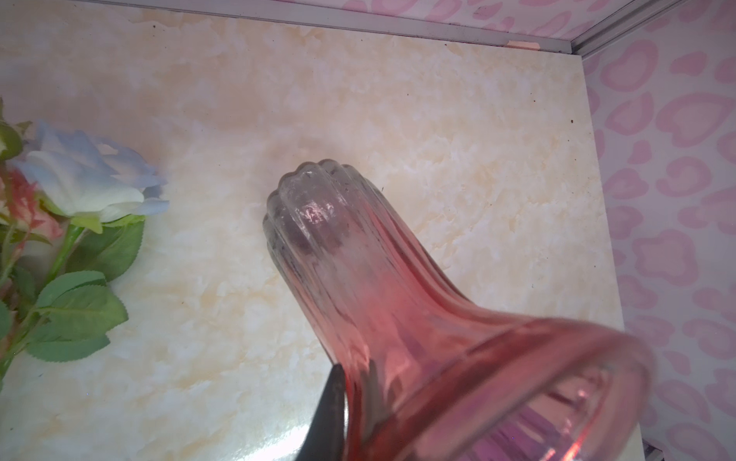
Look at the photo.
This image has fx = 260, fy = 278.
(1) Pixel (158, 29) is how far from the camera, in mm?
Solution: 216 mm
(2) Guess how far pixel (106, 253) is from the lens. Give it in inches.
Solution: 7.2 in
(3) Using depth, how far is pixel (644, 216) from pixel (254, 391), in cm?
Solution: 66.8 cm
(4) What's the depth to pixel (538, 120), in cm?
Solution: 42.0 cm
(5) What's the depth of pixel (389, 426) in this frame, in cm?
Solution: 6.6 cm
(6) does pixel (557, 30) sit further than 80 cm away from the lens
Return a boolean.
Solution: false
